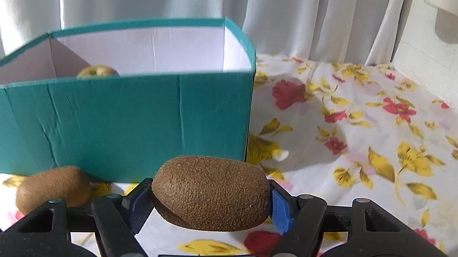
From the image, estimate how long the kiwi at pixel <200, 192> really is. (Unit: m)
0.055 meters
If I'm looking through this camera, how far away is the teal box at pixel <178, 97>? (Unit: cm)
18.0 centimeters
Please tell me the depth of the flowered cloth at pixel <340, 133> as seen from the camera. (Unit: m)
0.294 meters
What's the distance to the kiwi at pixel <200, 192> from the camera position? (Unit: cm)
11.3 centimeters
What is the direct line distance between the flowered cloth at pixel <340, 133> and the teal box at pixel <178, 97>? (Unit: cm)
22.0 centimeters
